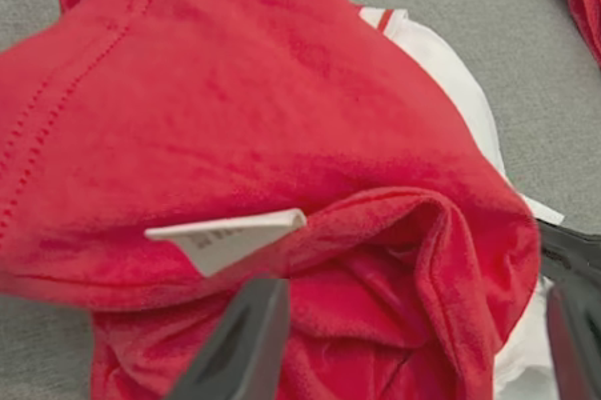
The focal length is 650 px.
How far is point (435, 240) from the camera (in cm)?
15.3
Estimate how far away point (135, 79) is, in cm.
14.3
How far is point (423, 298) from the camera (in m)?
0.155
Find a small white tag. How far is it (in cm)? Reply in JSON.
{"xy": [221, 240], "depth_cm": 13.8}
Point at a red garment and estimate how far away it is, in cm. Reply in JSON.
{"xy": [211, 100], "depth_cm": 14.6}
